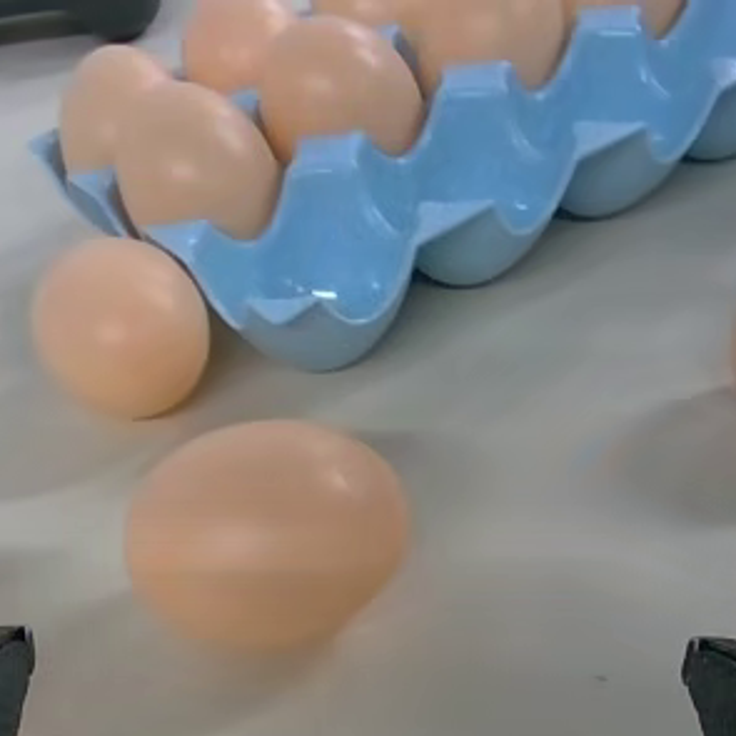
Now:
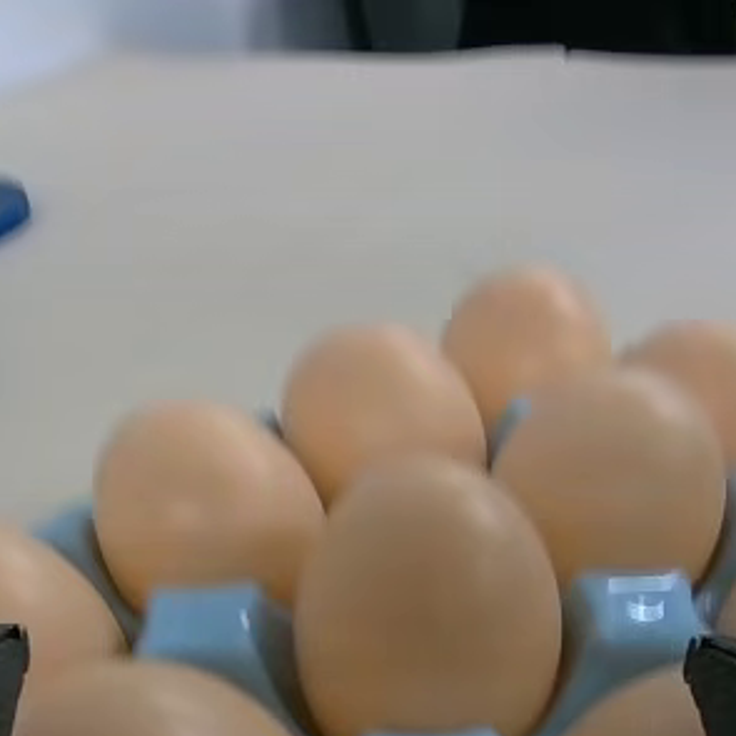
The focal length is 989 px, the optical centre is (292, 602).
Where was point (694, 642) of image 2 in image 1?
on the gripper
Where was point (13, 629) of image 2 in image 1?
on the gripper
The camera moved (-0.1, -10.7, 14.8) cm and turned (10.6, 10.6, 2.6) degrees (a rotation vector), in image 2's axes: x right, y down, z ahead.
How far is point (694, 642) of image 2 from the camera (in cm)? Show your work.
In image 1: it moves with the camera, so can't triangulate
Depth by eye ≈ 10.0 cm
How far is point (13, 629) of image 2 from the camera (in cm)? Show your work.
In image 1: it moves with the camera, so can't triangulate
Depth by eye ≈ 9.9 cm
